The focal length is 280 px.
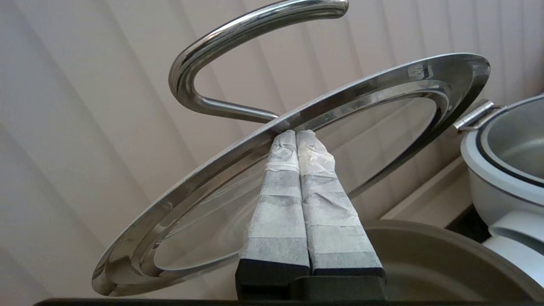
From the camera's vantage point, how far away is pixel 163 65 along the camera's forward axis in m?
0.31

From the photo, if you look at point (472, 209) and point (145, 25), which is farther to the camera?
point (472, 209)

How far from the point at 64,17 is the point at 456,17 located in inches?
22.34

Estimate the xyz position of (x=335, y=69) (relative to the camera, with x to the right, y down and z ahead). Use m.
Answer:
(0.091, -0.126, 0.399)

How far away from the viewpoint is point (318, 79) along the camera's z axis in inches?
15.47

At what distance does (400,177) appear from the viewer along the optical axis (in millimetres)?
507

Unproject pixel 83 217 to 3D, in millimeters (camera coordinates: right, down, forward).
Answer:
(-217, 71, 315)

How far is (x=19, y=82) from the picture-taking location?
263mm

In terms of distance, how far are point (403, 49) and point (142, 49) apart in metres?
0.38

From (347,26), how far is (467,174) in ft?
1.19

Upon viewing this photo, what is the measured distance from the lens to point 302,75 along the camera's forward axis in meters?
0.38

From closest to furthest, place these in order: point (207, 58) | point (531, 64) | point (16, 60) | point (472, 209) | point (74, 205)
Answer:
1. point (207, 58)
2. point (16, 60)
3. point (74, 205)
4. point (472, 209)
5. point (531, 64)

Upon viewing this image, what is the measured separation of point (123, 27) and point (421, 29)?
1.430 feet

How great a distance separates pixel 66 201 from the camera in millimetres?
304

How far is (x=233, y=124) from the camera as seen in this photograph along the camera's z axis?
0.36 meters

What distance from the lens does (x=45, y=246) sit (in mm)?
306

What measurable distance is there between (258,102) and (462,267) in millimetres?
308

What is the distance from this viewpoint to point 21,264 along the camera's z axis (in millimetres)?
300

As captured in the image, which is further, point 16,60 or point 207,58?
point 16,60

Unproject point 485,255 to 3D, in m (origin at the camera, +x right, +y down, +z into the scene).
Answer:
(0.216, 0.100, 0.276)

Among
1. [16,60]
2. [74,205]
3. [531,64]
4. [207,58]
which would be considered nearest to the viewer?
[207,58]

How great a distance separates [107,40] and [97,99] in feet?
0.20

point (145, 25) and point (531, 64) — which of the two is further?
point (531, 64)
